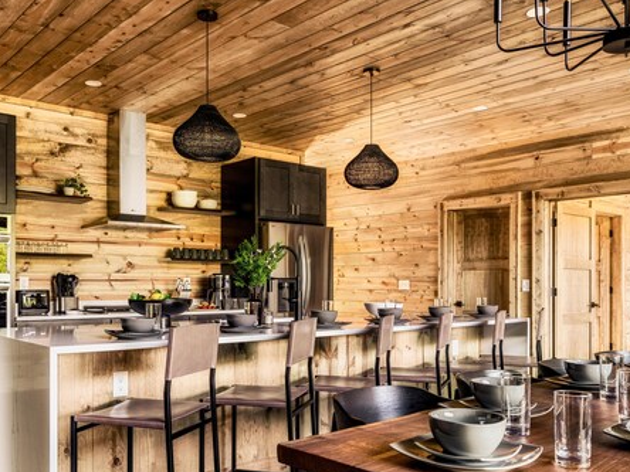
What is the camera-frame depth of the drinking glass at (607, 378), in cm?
204.4
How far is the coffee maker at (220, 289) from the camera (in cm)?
650.8
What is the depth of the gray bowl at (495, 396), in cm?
171.2
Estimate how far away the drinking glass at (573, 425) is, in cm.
127.9
